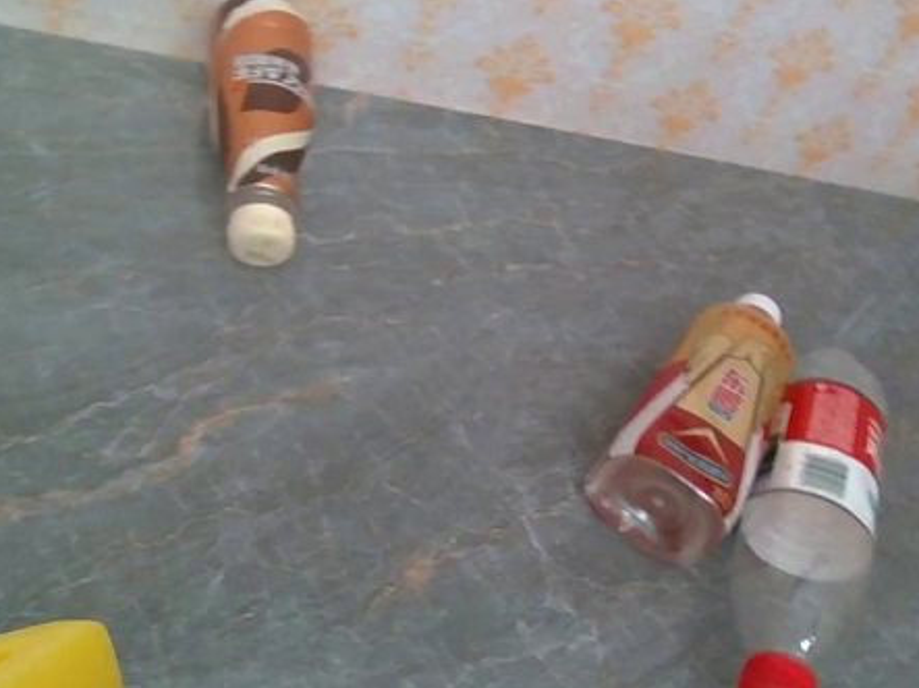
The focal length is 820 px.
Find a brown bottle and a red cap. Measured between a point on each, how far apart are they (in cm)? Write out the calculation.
Brown bottle: at (262, 112), depth ~ 42.5 cm
Red cap: at (778, 686), depth ~ 33.0 cm
Offset across the image ~ 35.5 cm
Depth offset = 42.5 - 33.0 = 9.5 cm
Total distance = sqrt(offset across the image**2 + depth offset**2) = sqrt(35.5**2 + 9.5**2) = 36.7 cm
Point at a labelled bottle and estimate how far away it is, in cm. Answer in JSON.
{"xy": [801, 558], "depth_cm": 37.8}
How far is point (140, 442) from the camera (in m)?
0.34
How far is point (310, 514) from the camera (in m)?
0.35
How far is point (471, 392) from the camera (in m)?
0.43
